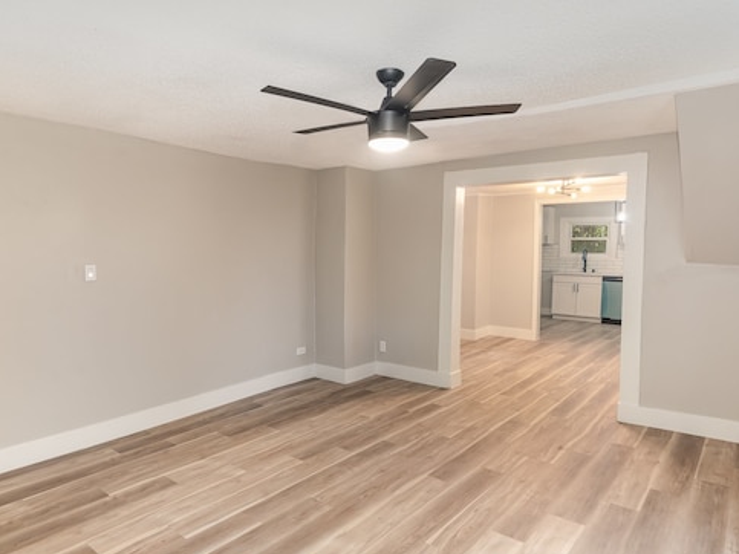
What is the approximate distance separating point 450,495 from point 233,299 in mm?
2764

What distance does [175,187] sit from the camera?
4205 millimetres

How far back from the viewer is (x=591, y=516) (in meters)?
2.59

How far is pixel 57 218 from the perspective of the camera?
353 centimetres

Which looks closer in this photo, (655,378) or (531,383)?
(655,378)

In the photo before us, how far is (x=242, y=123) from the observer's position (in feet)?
11.5

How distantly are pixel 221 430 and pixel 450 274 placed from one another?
2573mm

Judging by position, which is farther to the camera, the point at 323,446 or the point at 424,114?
the point at 323,446

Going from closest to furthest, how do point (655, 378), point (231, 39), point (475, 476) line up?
point (231, 39), point (475, 476), point (655, 378)

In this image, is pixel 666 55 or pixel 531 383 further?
pixel 531 383

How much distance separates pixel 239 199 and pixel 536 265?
190 inches

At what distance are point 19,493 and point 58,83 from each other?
237 cm

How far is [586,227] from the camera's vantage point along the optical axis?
9.87m

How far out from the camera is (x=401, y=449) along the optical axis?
11.6 feet

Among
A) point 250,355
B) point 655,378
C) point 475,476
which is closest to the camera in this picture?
point 475,476

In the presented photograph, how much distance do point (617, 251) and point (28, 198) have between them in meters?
9.42

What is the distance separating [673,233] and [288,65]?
3.06 m

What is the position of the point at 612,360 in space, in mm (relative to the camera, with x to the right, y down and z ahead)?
(3124, 1070, 6181)

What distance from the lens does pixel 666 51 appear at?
7.31ft

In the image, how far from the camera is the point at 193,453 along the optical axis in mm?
3516

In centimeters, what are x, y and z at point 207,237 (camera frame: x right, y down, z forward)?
(-144, -34, 446)

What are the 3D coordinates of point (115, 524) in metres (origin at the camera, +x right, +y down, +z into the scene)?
(-1.33, 1.30, 2.62)

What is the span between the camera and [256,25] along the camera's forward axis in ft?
6.80
